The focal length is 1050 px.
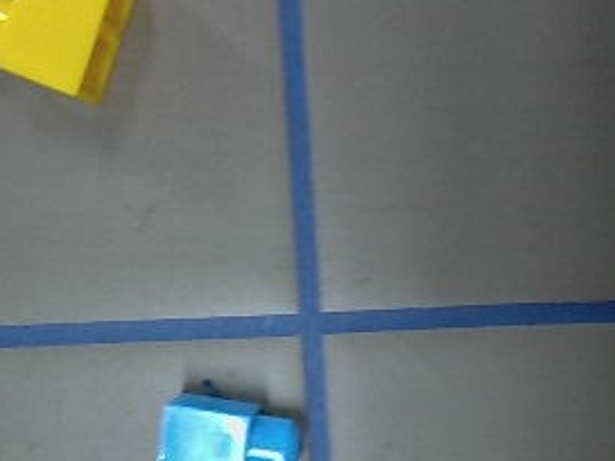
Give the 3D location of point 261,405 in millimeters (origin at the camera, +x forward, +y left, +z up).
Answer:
(475, 21, -80)

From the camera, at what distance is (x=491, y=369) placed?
0.465 m

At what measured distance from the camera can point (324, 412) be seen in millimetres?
473

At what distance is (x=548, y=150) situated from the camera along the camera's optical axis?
0.463 metres

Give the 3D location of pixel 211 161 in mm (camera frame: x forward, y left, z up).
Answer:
(477, 42, 30)

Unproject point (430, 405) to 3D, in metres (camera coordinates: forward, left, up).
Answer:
(0.468, -0.056, -0.079)

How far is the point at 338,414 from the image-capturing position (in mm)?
472

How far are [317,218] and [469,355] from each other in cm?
9.2

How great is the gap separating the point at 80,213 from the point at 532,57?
0.211m

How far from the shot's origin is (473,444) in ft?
1.529

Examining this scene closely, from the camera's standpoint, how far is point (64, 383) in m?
0.483

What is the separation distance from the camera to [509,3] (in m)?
0.465

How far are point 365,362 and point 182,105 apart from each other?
140mm

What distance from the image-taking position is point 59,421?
0.483 metres

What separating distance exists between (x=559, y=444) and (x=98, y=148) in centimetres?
24.6

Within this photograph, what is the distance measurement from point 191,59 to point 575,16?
6.64 inches

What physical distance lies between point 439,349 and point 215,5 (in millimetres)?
180

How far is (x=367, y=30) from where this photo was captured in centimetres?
47.0
